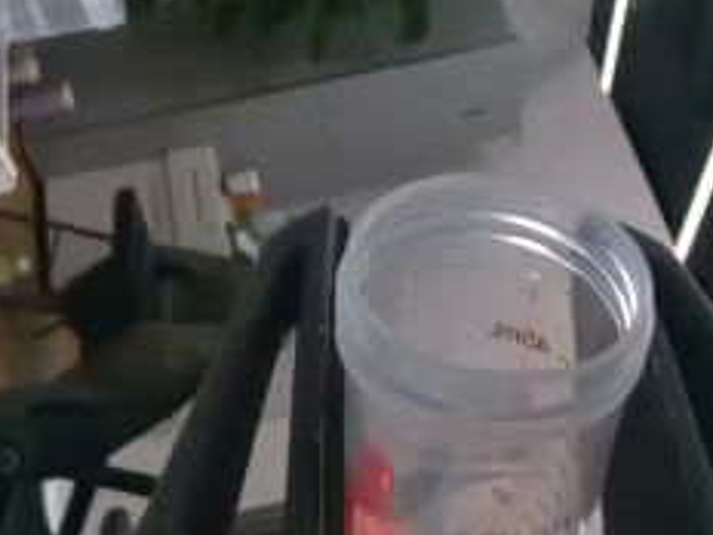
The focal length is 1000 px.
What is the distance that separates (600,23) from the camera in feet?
14.58

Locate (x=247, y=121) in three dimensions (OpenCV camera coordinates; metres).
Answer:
(-0.362, -0.489, 3.385)

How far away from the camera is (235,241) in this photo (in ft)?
11.06

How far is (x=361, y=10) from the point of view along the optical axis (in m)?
3.11

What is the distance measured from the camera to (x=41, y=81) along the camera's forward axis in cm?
330.1

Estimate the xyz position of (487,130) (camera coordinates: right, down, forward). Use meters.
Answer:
(0.494, -0.511, 3.746)

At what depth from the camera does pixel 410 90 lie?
346.4cm

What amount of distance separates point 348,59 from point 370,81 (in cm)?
10.3

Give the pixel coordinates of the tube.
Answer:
(484, 484)

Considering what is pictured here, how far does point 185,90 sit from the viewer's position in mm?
3291

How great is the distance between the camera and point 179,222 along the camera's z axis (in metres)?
3.25

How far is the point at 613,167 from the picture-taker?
432.2cm

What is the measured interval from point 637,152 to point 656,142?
0.11m
